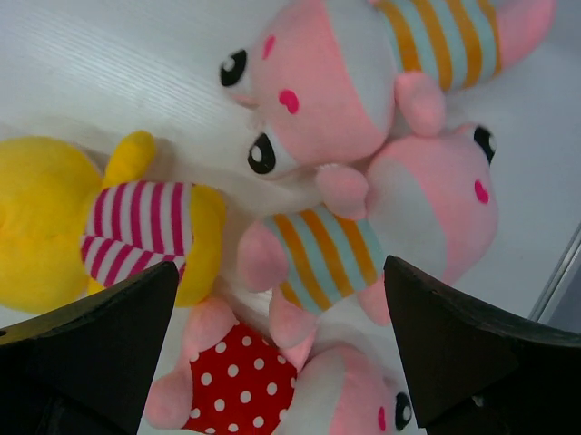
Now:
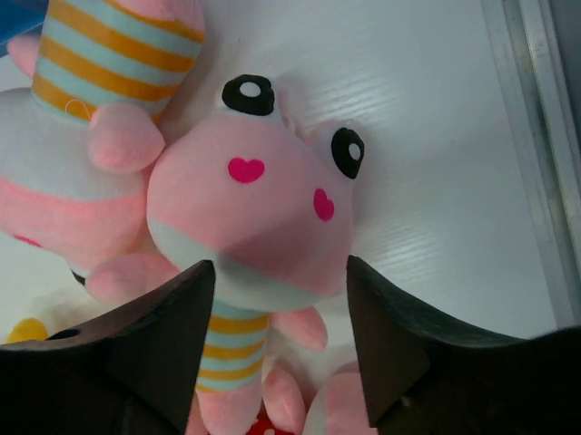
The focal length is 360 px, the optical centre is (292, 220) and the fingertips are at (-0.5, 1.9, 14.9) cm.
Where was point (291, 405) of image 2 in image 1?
[307, 349]
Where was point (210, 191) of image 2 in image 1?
[461, 190]
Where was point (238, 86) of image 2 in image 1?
[487, 137]
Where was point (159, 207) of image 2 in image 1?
[422, 170]
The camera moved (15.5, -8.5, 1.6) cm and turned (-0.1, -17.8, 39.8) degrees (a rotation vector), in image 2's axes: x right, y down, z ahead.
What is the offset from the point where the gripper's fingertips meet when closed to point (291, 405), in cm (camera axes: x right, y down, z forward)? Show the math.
Match in image 1: (307, 349)
Lens distortion: small
Corrected for the turn = (307, 349) rotated by (0.1, 17.8, -39.8) degrees = (505, 278)
Shift in x = 505 - 291 = 214 px
Pixels from centre = 505 - 292 = 213 px
Depth = (focal length * move right - pixels from centre * move ahead) / shift = (360 * 15.5 - 213 * 1.6) / 214 = (5580 - 340.8) / 214 = 5239.2 / 214 = 24.5 cm
Right of the camera ≈ 0.0 cm
Down from the camera ≈ 12.8 cm
From the fingertips = (right, down, depth) - fingertips = (0.0, 12.8, 24.5) - (-0.5, 1.9, 14.9) = (0.5, 10.9, 9.6) cm
Between the fingers? no
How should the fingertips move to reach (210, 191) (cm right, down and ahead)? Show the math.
Match in image 1: (461, 190)
Lens distortion: small
Corrected for the turn = (461, 190) rotated by (0.1, 17.8, -39.8) degrees = (539, 19)
Shift in x = 539 - 210 = 329 px
Pixels from centre = 539 - 292 = 247 px
Depth = (focal length * move right - pixels from centre * move ahead) / shift = (360 * 15.5 - 247 * 1.6) / 329 = (5580 - 395.2) / 329 = 5184.8 / 329 = 15.8 cm
Right of the camera = (x - centre x) * depth / focal length = (210 - 292) * 15.8 / 360 = -3.6 cm
Down from the camera = (y - centre y) * depth / focal length = (191 - 220) * 15.8 / 360 = -1.3 cm
From the fingertips = (right, down, depth) - fingertips = (-3.6, -1.3, 15.8) - (-0.5, 1.9, 14.9) = (-3.1, -3.2, 0.9) cm
Between the fingers? no
